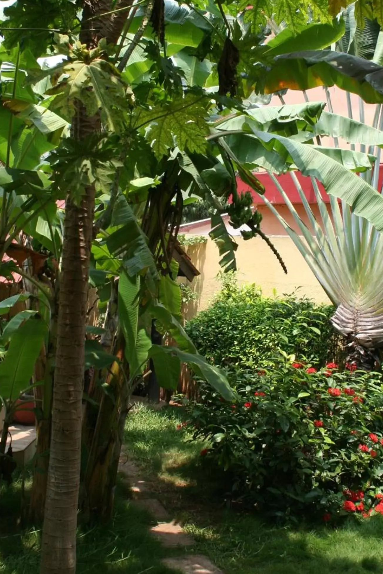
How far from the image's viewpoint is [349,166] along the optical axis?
5.23m

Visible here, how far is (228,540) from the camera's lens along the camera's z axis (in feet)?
19.3

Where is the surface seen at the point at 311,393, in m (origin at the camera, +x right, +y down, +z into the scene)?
(1.14, 1.01, 6.84)

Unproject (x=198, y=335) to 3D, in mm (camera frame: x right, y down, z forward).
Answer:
(102, 649, 9695)

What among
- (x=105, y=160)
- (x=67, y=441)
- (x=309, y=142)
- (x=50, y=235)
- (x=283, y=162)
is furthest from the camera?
(x=309, y=142)

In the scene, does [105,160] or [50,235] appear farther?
[50,235]

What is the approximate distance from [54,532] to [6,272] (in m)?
2.32

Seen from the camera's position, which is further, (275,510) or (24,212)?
(275,510)

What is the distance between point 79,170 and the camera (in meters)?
3.03

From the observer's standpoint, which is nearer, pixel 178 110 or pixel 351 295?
pixel 178 110

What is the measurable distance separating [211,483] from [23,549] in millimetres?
2433

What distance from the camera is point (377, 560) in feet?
17.9

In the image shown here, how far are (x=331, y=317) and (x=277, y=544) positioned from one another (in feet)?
11.2

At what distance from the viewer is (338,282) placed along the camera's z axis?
8445 mm

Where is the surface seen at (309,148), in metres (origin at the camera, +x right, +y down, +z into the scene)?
(0.82, -0.97, 4.91)

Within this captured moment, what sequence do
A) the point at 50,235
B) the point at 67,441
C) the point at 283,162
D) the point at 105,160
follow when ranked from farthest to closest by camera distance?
the point at 50,235
the point at 283,162
the point at 67,441
the point at 105,160

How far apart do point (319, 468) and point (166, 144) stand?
3912 mm

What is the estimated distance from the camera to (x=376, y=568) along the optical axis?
5.36 metres

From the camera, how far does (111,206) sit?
4.14 m

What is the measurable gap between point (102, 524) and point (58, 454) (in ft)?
7.71

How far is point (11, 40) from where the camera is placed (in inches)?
140

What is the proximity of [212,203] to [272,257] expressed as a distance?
675 cm

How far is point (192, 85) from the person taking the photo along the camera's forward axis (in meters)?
6.10
